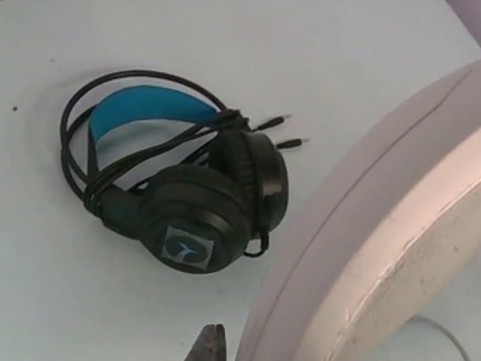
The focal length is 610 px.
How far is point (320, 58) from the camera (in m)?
0.757
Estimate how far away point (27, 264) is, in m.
0.518
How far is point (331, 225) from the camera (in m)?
0.093
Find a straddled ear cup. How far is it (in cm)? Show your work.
Position in the image: (194, 235)
Edge pixels: (142, 216), (251, 221)
Span in the image = sqrt((251 - 142)^2 + (221 - 216)^2) = 109 px
Actual span: about 9.0 cm
Distance from the camera = focal length * actual span / span in the image = 610 * 9.0 / 109 = 50.4 cm
